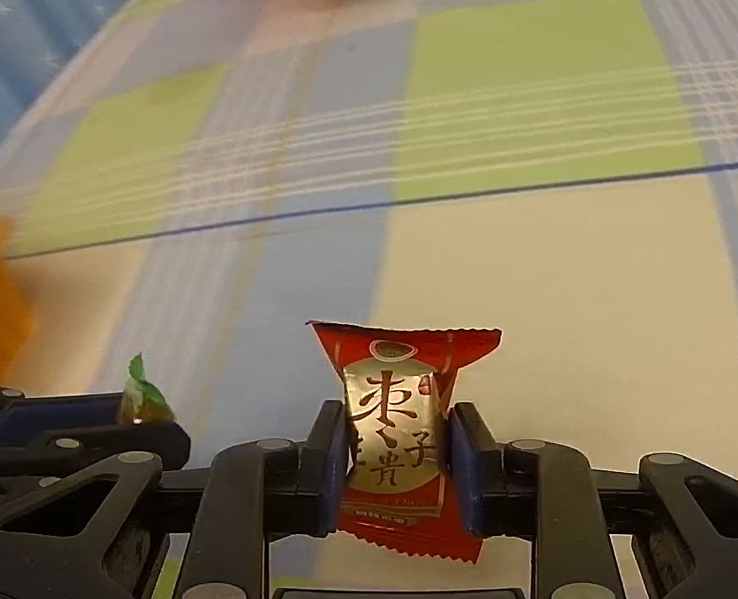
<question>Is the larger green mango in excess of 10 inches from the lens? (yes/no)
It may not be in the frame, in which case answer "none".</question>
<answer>none</answer>
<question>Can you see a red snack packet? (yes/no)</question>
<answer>yes</answer>
